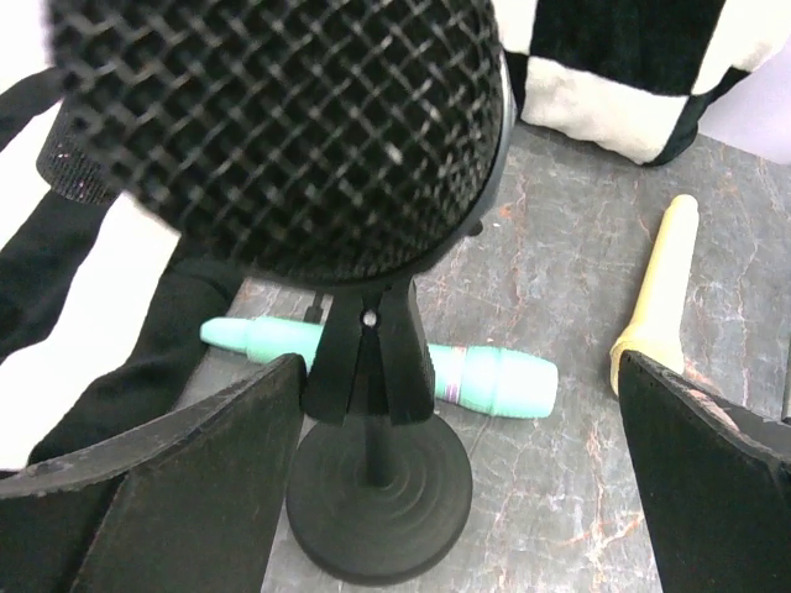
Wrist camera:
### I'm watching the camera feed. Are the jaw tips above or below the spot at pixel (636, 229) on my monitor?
below

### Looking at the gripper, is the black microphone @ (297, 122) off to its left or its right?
left

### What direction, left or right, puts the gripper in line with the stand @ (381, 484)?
left

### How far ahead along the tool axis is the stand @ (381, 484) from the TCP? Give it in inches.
1.2 inches

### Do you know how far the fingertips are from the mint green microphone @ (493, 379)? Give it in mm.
186 millimeters

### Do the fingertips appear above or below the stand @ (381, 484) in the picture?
above

